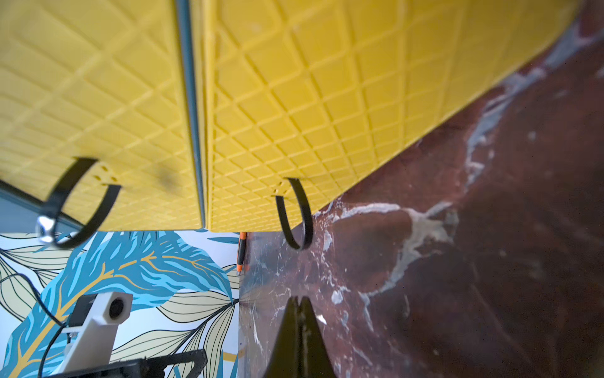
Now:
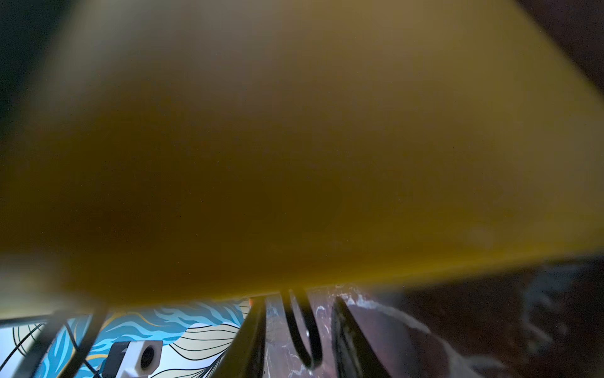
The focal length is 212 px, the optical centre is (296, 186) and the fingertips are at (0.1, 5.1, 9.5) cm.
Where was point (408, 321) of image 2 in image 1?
[382, 208]
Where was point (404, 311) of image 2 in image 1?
[380, 202]
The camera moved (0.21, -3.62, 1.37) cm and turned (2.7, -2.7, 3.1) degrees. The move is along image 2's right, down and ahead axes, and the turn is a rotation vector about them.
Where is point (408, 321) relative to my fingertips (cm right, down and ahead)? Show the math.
In image 1: (382, 208)
Lens distortion: small
With the camera's turn undone = (382, 208) rotated by (-2.7, 2.7, -3.1) degrees = (396, 214)
Disparity in y = 214 - 321 = -107 px
Pixels from centre = 214 - 186 = 28 px
Depth = (focal length * move down - pixels from centre * move ahead) / disparity = (212 * (-3.62) - 28 * 1.37) / (-107) = (-767.44 - 38.36) / (-107) = -805.8 / (-107) = 7.5 cm
Right of the camera ≈ 4.0 cm
Down from the camera ≈ 4.5 cm
Offset = (right, down, depth) - fingertips = (4.0, 4.5, 7.5) - (0.1, 5.1, 9.5) = (3.9, -0.6, -2.0) cm
Would the fingertips close on that exact spot? maybe
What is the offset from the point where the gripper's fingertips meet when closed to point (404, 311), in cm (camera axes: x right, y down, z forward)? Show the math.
In image 1: (380, 202)
Lens distortion: small
With the camera's turn undone = (380, 202) rotated by (-2.7, 2.7, -3.1) degrees = (393, 208)
Disparity in y = 208 - 311 = -103 px
Pixels from centre = 208 - 186 = 22 px
Depth = (focal length * move down - pixels from centre * move ahead) / disparity = (212 * (-3.62) - 22 * 1.37) / (-103) = (-767.44 - 30.14) / (-103) = -797.58 / (-103) = 7.7 cm
Right of the camera ≈ 3.9 cm
Down from the camera ≈ 4.3 cm
Offset = (right, down, depth) - fingertips = (3.9, 4.3, 7.7) - (0.1, 5.1, 9.5) = (3.8, -0.8, -1.8) cm
Would the fingertips close on that exact spot? maybe
